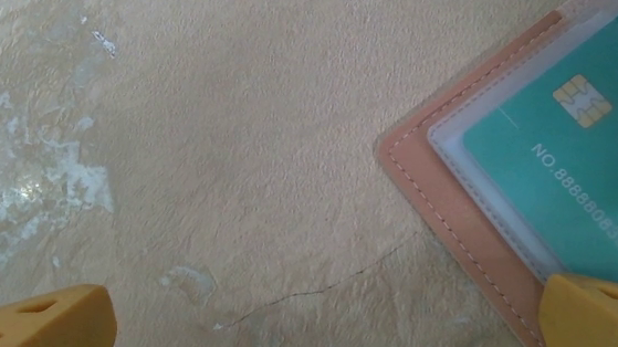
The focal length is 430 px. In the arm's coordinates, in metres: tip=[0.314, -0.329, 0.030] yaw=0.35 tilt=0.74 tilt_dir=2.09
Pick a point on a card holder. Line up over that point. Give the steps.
Card holder: pixel (495, 259)
Spot straight below the gripper: (329, 293)
Offset right in the picture: about 0.039 m
Offset up in the picture: about 0.008 m
Picture right, in the arm's axes = (cos(yaw), sin(yaw)) = (cos(0.35), sin(0.35)) = (0.939, 0.343)
Picture up, in the arm's axes = (-sin(yaw), cos(yaw)) = (-0.343, 0.939)
Move = offset right * picture right + offset up * picture up = 0.039 * (0.939, 0.343) + 0.008 * (-0.343, 0.939) = (0.034, 0.021) m
Target = tip + move = (0.314, -0.329) + (0.034, 0.021) = (0.348, -0.308) m
Distance to move = sqrt(0.034^2 + 0.021^2) = 0.040 m
Lined up already (within 0.02 m)? 0.040 >= 0.02, so no
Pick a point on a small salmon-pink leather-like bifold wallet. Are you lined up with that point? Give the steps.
Small salmon-pink leather-like bifold wallet: pixel (493, 160)
Spot straight below the gripper: (329, 293)
Offset right in the picture: about 0.040 m
Offset up in the picture: about 0.030 m
Picture right, in the arm's axes = (cos(yaw), sin(yaw)) = (cos(0.35), sin(0.35)) = (0.939, 0.343)
Picture up, in the arm's axes = (-sin(yaw), cos(yaw)) = (-0.343, 0.939)
Move = offset right * picture right + offset up * picture up = 0.040 * (0.939, 0.343) + 0.030 * (-0.343, 0.939) = (0.027, 0.042) m
Target = tip + move = (0.314, -0.329) + (0.027, 0.042) = (0.341, -0.287) m
Distance to move = sqrt(0.027^2 + 0.042^2) = 0.050 m
Lined up (within 0.02 m)? 0.050 >= 0.02, so no
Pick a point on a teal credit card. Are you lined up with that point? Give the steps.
Teal credit card: pixel (577, 149)
Spot straight below the gripper: (329, 293)
Offset right in the picture: about 0.058 m
Offset up in the picture: about 0.032 m
Picture right, in the arm's axes = (cos(yaw), sin(yaw)) = (cos(0.35), sin(0.35)) = (0.939, 0.343)
Picture up, in the arm's axes = (-sin(yaw), cos(yaw)) = (-0.343, 0.939)
Move = offset right * picture right + offset up * picture up = 0.058 * (0.939, 0.343) + 0.032 * (-0.343, 0.939) = (0.043, 0.050) m
Target = tip + move = (0.314, -0.329) + (0.043, 0.050) = (0.357, -0.279) m
Distance to move = sqrt(0.043^2 + 0.050^2) = 0.066 m
Lined up (within 0.02 m)? 0.066 >= 0.02, so no
